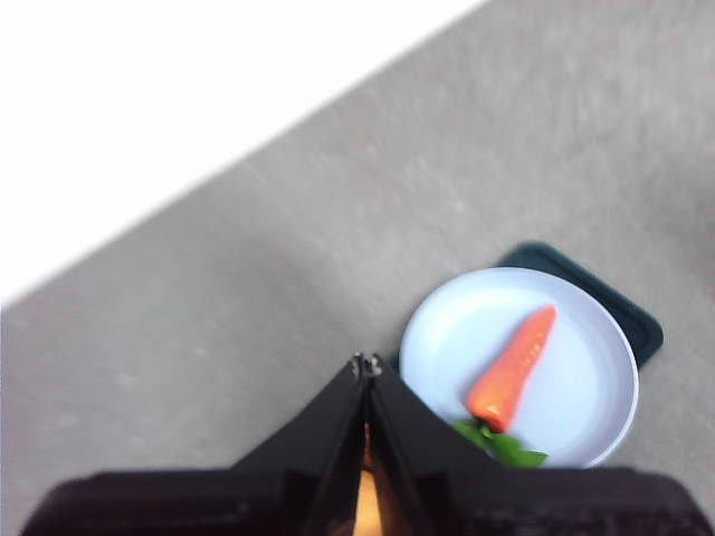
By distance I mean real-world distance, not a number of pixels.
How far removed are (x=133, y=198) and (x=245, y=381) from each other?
0.283 m

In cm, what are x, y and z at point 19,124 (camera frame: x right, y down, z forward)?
(-33.9, -14.2, 49.8)

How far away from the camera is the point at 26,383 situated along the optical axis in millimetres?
553

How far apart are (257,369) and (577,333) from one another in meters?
0.315

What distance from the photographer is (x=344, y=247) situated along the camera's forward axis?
58.7cm

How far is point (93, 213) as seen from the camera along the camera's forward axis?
0.606 meters

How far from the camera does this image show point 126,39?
51.1 centimetres

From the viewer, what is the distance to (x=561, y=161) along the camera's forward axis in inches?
23.77

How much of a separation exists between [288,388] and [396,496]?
1.412 ft

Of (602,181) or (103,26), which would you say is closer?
(103,26)

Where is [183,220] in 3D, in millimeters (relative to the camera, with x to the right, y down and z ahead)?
(-232, -61, 649)

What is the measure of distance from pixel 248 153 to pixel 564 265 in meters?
0.432

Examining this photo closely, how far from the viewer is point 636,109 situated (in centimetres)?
62.8

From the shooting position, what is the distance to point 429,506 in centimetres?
6.4

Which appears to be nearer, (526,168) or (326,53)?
(526,168)

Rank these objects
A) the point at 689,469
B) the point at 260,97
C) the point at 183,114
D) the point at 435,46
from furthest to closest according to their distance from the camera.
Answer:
the point at 435,46, the point at 260,97, the point at 183,114, the point at 689,469

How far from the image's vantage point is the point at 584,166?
1.949 ft
